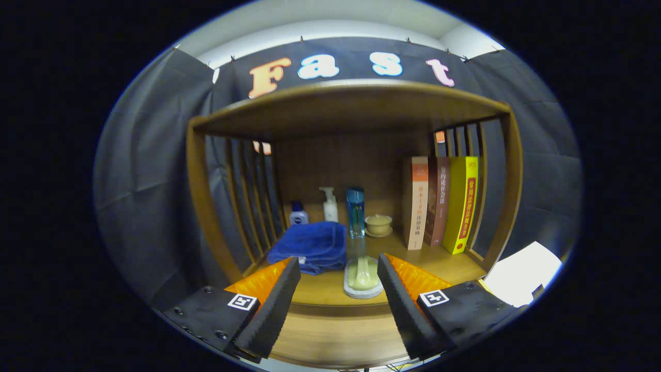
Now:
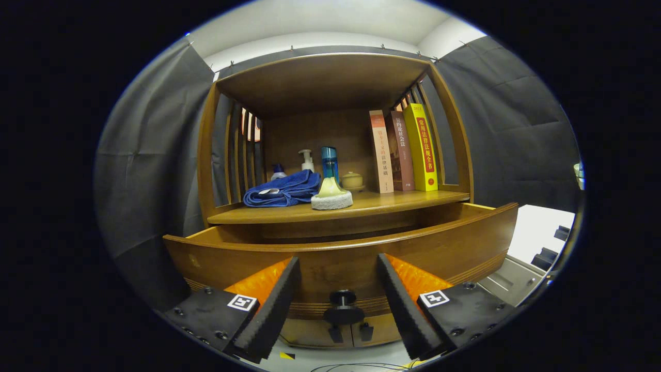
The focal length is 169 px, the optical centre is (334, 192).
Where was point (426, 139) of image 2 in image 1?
[471, 205]
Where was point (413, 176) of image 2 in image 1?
[444, 234]
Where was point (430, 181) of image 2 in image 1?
[459, 245]
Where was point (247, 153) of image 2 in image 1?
[259, 199]
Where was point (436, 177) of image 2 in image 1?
[465, 242]
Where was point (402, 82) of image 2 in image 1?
[456, 118]
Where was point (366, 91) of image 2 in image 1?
[408, 121]
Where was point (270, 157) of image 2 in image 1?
[286, 190]
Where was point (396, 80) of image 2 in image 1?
[450, 115]
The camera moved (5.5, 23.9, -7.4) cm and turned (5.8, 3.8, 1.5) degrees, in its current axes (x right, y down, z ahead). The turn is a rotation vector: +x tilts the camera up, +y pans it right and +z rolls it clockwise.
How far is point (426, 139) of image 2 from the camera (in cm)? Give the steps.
Match in image 1: (471, 205)
Lens distortion: too large to triangulate
Depth ≈ 42.1 cm
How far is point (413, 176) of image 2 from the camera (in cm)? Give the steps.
Match in image 1: (444, 234)
Lens distortion: too large to triangulate
Depth ≈ 50.2 cm
